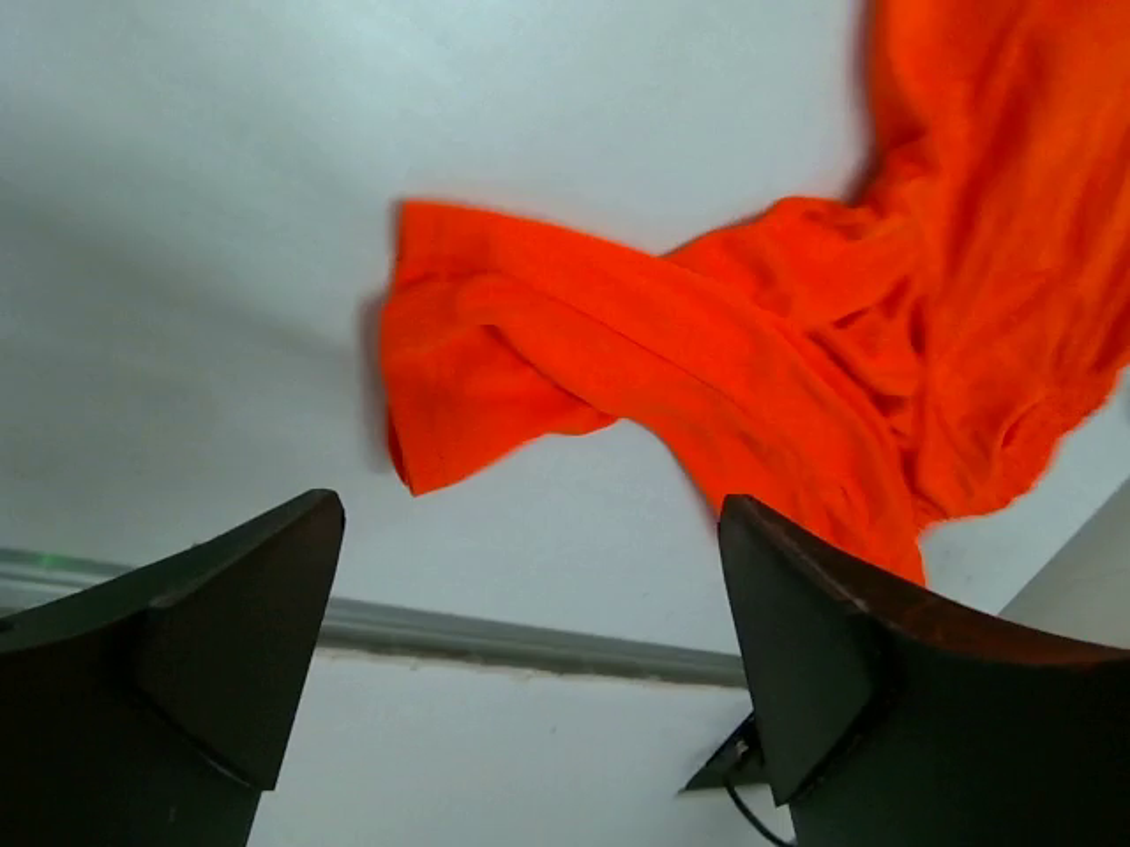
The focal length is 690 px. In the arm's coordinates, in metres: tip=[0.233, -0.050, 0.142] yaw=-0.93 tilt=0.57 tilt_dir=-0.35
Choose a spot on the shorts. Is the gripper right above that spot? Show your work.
Shorts: at (777, 337)
Going straight down, the gripper lands at: (373, 288)
Error right in the image ≈ 0.187 m
Error up in the image ≈ -0.056 m
Image right, in the arm's axes = (cos(yaw), sin(yaw)) = (cos(-0.93), sin(-0.93)) = (0.598, -0.802)
Image up, in the arm's axes = (-sin(yaw), cos(yaw)) = (0.802, 0.598)
Move = error right × image right + error up × image up = 0.187 × (0.598, -0.802) + (-0.056) × (0.802, 0.598) = (0.067, -0.183) m
Goal = tip + move = (0.233, -0.050) + (0.067, -0.183) = (0.300, -0.233) m
Length of the move = √(0.067² + (-0.183)²) = 0.195 m
Lined up (within 0.02 m)? 0.195 ≥ 0.02, so no
